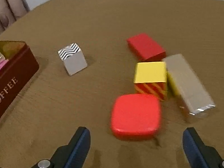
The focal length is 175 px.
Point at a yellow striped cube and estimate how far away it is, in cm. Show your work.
Pixel: (151, 79)
Endpoints: (133, 81), (167, 80)
Size in pixels = sqrt((167 - 133)^2 + (81 - 80)^2) = 34 px
True size: about 3.2 cm
Distance from the camera = focal length * true size / size in pixels = 175 * 3.2 / 34 = 16.5 cm
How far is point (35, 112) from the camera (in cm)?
19.4
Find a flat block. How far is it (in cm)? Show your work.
Pixel: (146, 47)
Endpoints: (135, 56), (156, 41)
Size in pixels = sqrt((156 - 135)^2 + (56 - 41)^2) = 26 px
True size: about 3.5 cm
Distance from the camera = focal length * true size / size in pixels = 175 * 3.5 / 26 = 23.6 cm
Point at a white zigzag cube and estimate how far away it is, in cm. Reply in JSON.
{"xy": [72, 58], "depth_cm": 22.1}
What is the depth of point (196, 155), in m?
0.085
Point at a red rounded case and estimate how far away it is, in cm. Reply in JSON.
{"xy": [135, 114], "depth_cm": 15.8}
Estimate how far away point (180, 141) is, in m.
0.148
